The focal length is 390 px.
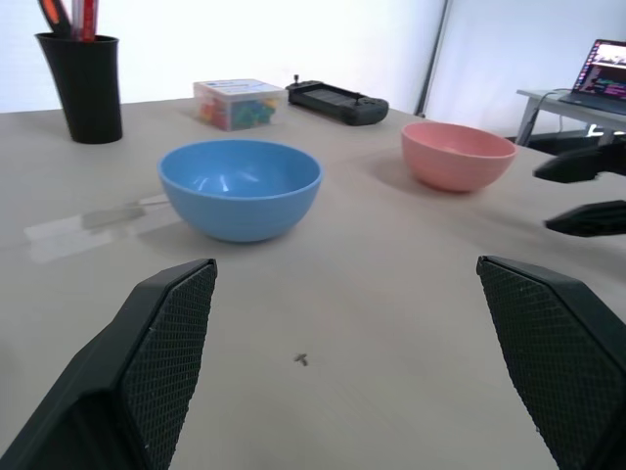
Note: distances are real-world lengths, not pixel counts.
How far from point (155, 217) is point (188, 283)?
301 millimetres

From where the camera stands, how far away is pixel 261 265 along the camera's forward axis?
305 millimetres

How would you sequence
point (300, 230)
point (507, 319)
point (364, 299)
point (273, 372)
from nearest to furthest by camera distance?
point (507, 319), point (273, 372), point (364, 299), point (300, 230)

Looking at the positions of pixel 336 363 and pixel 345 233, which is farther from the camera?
pixel 345 233

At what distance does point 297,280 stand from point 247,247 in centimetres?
6.0

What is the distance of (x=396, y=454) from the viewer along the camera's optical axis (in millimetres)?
182

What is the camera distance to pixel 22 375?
206mm

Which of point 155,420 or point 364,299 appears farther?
point 364,299

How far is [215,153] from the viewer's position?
38.2cm

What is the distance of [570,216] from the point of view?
337 millimetres

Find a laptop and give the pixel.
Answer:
(608,67)

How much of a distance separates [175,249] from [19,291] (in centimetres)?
10.8

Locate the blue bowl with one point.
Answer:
(240, 187)

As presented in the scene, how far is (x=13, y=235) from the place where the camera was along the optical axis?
32.0 cm

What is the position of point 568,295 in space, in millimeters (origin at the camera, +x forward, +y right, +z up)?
(71, 47, -11)

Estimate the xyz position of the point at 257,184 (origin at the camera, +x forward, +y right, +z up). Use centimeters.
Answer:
(39.0, -5.8, 5.5)

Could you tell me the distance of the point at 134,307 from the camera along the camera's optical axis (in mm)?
71

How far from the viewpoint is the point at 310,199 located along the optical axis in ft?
1.03

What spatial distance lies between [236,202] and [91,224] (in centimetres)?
15.6
